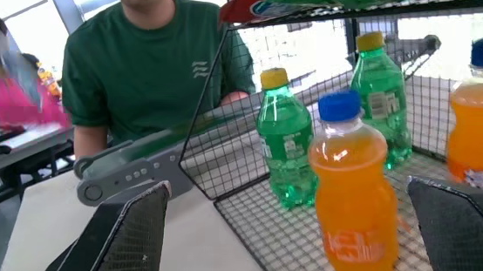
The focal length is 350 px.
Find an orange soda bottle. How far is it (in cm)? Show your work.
Position in the image: (358, 193)
Edge pixels: (316, 192), (389, 183)
Apparent size = √((389 - 316)² + (192 - 183)²) = 74 px
Real size ≈ 5.5 cm
Distance = focal length × real size / apparent size = 350 × 5.5 / 74 = 26.0 cm
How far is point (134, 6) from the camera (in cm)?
77.9
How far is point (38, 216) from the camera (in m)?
0.56
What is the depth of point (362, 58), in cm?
39.3
